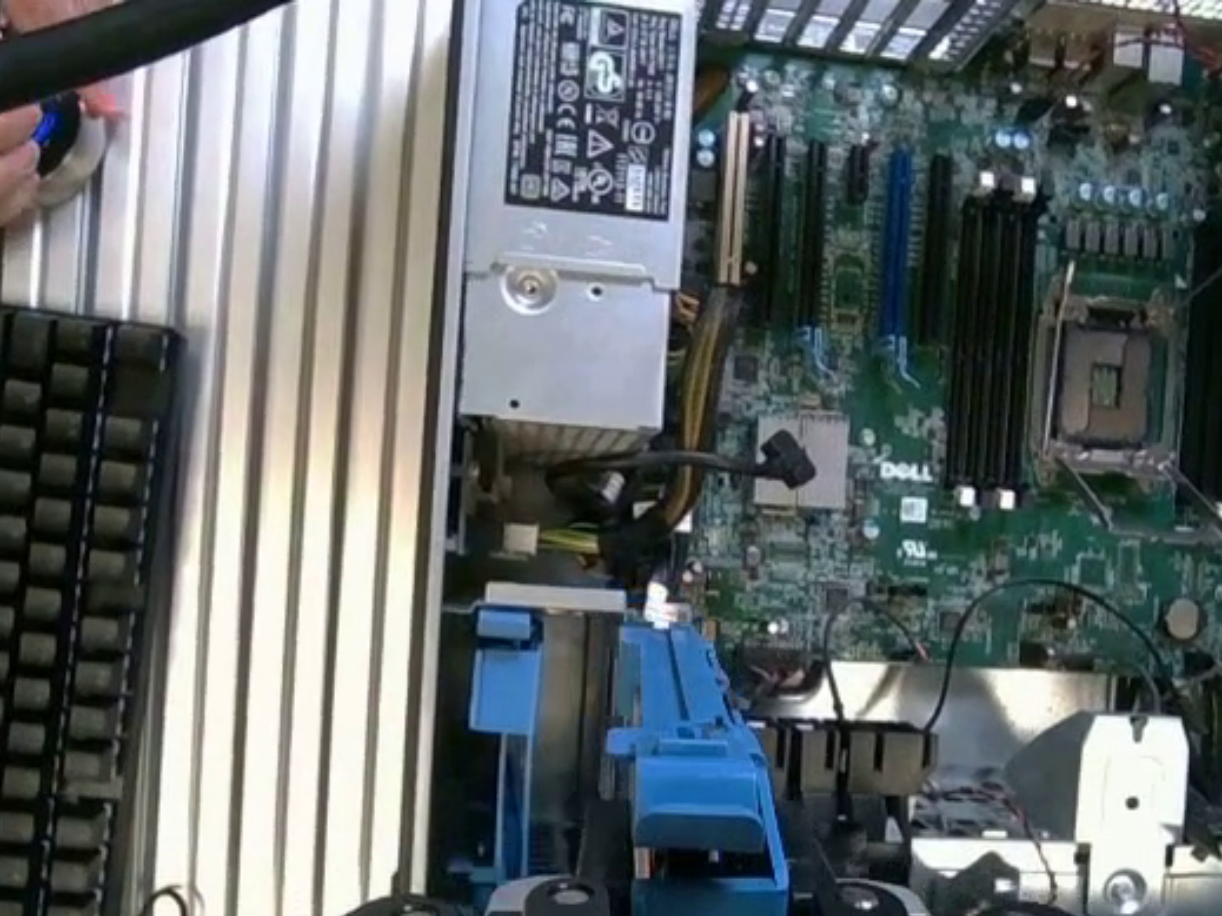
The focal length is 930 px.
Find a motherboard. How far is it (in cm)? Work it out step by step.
Location: (987, 352)
Edges: (967, 606), (987, 74)
Span in pixels = sqrt((987 - 967)**2 + (606 - 74)**2) = 532 px
True span ~ 26.1 cm
Distance = focal length * true span / span in pixels = 930 * 26.1 / 532 = 45.6 cm
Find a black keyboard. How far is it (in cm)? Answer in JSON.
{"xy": [20, 422], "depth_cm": 39.2}
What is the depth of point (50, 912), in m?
0.395
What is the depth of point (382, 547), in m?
0.444
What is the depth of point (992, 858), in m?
0.327
